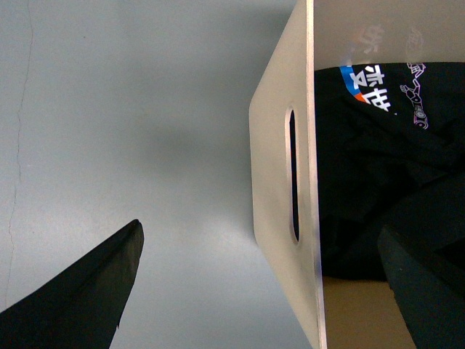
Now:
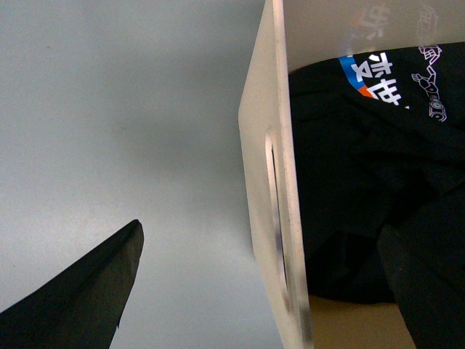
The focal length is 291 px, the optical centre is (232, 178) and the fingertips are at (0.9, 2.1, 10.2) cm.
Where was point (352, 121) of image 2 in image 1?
[348, 121]
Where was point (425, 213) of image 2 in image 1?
[405, 202]
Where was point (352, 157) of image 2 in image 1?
[347, 152]
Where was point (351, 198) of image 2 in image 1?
[343, 188]
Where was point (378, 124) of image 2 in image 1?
[369, 126]
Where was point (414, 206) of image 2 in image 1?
[397, 197]
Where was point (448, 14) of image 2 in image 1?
[432, 38]
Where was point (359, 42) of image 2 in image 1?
[357, 55]
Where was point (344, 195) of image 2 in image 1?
[337, 186]
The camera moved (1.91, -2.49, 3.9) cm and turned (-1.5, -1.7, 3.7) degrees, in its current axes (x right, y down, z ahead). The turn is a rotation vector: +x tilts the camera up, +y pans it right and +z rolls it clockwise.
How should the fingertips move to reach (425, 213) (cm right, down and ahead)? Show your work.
Match in image 1: (405, 202)
Lens distortion: small
With the camera's turn undone = (405, 202) rotated by (1.5, 1.7, -3.7) degrees = (418, 183)
Parallax in y = 183 - 213 = -30 px
Pixels from centre = 183 - 178 = 5 px
Depth = (focal length * move down - pixels from centre * move ahead) / parallax = (291 * (-2.49) - 5 * 3.9) / (-30) = (-724.59 - 19.5) / (-30) = -744.09 / (-30) = 24.8 cm
Right of the camera ~ 16.7 cm
Down from the camera ~ 3.0 cm
From the fingertips = (right, down, depth) - fingertips = (16.7, 3.0, 24.8) - (0.9, 2.1, 10.2) = (15.8, 0.9, 14.6) cm
If I closed now, would that point be between the fingertips? no
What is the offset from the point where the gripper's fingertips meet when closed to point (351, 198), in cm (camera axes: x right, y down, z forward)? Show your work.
Match in image 1: (343, 188)
Lens distortion: small
With the camera's turn undone = (343, 188) rotated by (1.5, 1.7, -3.7) degrees = (353, 173)
Parallax in y = 173 - 198 = -25 px
Pixels from centre = 173 - 178 = -5 px
Depth = (focal length * move down - pixels from centre * move ahead) / parallax = (291 * (-2.49) - (-5) * 3.9) / (-25) = (-724.59 - (-19.5)) / (-25) = -705.09 / (-25) = 28.2 cm
Right of the camera = (x - centre x) * depth / focal length = (351 - 232) * 28.2 / 291 = 11.5 cm
Down from the camera = (y - centre y) * depth / focal length = (198 - 178) * 28.2 / 291 = 1.9 cm
From the fingertips = (right, down, depth) - fingertips = (11.5, 1.9, 28.2) - (0.9, 2.1, 10.2) = (10.6, -0.2, 18.0) cm
If I closed now, would that point be between the fingertips? no
